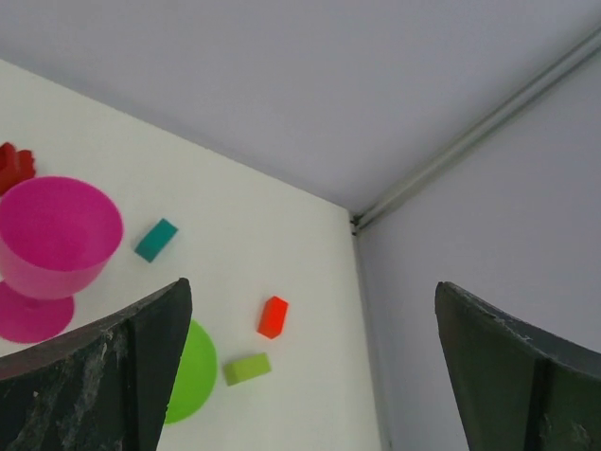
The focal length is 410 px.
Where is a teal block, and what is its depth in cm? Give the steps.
Pixel: (158, 237)
Edges: (141, 256), (170, 223)
Span in the image = √((170 − 141)² + (256 − 223)²) = 44 px
Actual span ≈ 5.3 cm
Distance from the camera = focal length × actual span ÷ span in the image = 410 × 5.3 ÷ 44 = 49.4 cm
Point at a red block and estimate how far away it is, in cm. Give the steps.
Pixel: (275, 308)
Edges: (268, 336), (278, 297)
Span in the image = √((278 − 268)² + (336 − 297)²) = 40 px
Actual span ≈ 5.5 cm
Distance from the camera = focal length × actual span ÷ span in the image = 410 × 5.5 ÷ 40 = 56.4 cm
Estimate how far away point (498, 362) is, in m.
0.095
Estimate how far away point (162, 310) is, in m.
0.119
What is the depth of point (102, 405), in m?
0.087
